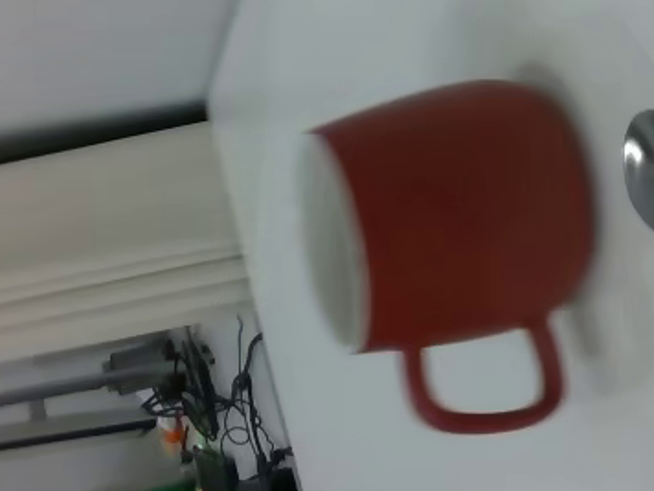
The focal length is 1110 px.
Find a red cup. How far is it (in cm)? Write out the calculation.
Pixel: (447, 195)
Edge pixels: (434, 90), (472, 433)
Size in the image = √((472 - 434)² + (433 - 90)²) = 345 px
Actual size ≈ 12.0 cm
Depth = focal length · actual size / size in the image = 1110 · 12.0 / 345 = 38.6 cm
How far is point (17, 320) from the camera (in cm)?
98.9
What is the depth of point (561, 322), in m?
0.434
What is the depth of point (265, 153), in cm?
85.1
